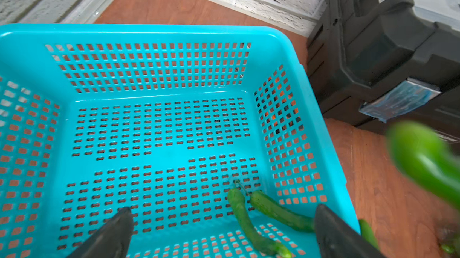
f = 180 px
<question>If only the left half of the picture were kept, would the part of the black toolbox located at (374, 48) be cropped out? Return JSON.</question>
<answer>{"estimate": "yes"}</answer>
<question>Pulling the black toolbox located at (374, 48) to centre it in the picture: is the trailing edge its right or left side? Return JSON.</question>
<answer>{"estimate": "right"}</answer>
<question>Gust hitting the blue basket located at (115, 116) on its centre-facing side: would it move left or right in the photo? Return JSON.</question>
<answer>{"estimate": "left"}</answer>
